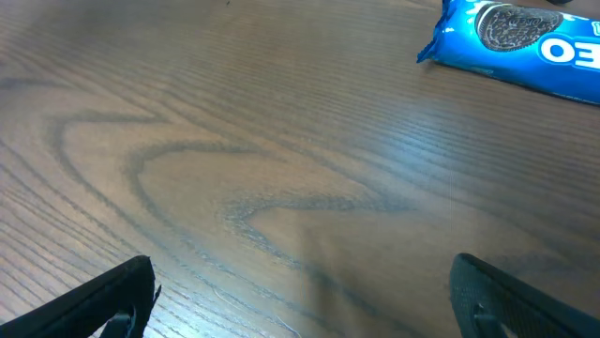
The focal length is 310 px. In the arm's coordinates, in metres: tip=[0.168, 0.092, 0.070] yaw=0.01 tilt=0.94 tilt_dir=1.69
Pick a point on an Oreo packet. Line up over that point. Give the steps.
Oreo packet: at (530, 46)
Where the gripper would land: (319, 304)
Gap right in the image ~ 0.136 m
Gap up in the image ~ 0.141 m
Image right, in the arm's axes = (cos(yaw), sin(yaw)) = (cos(0.01), sin(0.01)) = (1.000, 0.010)
Image up, in the arm's axes = (-sin(yaw), cos(yaw)) = (-0.010, 1.000)
Move = gap right * image right + gap up * image up = 0.136 * (1.000, 0.010) + 0.141 * (-0.010, 1.000) = (0.135, 0.142) m
Target = tip + move = (0.168, 0.092) + (0.135, 0.142) = (0.303, 0.234) m
Length of the move = sqrt(0.135**2 + 0.142**2) = 0.196 m
Lined up before moving (within 0.02 m)? 0.196 >= 0.02, so no
